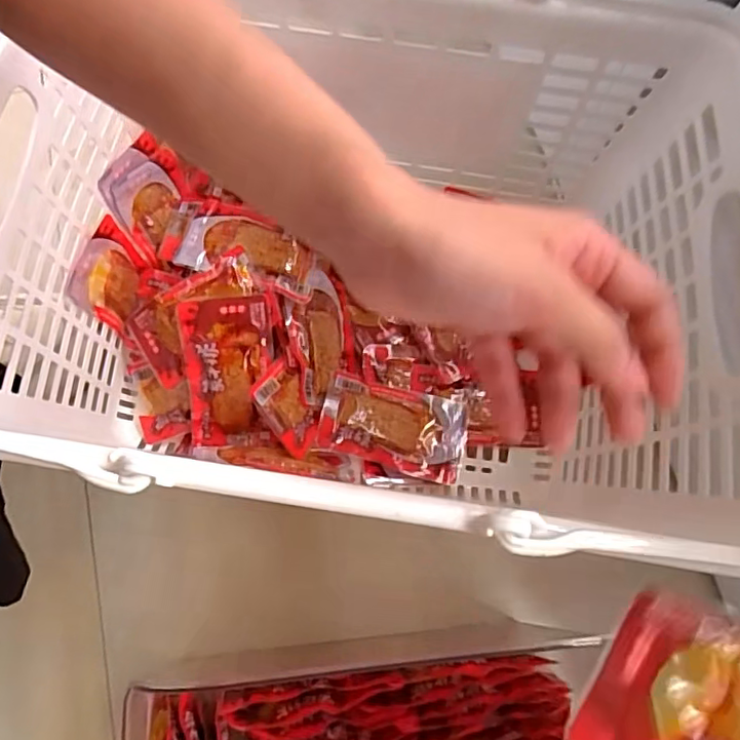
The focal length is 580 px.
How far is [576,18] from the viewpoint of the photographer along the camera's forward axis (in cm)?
33.7

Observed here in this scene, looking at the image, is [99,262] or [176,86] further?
[99,262]

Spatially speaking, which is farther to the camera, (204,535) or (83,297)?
(204,535)

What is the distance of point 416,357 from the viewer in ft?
1.579

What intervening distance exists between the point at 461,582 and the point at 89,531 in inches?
11.35

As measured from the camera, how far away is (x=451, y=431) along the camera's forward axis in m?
0.467

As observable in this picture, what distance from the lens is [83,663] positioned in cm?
41.8

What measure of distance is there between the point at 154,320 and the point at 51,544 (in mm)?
188

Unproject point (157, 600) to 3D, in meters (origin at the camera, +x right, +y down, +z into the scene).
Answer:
(-0.162, 0.175, 0.438)

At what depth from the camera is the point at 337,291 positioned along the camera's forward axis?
48.4 cm

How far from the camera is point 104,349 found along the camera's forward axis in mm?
434

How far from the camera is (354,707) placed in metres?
0.366

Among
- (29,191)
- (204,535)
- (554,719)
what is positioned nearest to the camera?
(29,191)

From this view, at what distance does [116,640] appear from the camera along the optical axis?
42.6 centimetres

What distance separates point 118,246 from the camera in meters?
0.414

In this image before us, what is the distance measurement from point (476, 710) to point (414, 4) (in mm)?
434

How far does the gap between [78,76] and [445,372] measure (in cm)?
33.0

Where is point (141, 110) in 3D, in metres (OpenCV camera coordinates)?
(-0.095, -0.108, 0.232)

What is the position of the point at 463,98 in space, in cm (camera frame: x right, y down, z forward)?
(6.5, -19.1, 40.3)

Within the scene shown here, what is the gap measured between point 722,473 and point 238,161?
282 millimetres

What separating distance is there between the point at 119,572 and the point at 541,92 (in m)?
0.459

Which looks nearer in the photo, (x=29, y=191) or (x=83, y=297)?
(x=29, y=191)

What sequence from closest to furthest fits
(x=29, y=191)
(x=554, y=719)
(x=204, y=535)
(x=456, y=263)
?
1. (x=456, y=263)
2. (x=29, y=191)
3. (x=554, y=719)
4. (x=204, y=535)
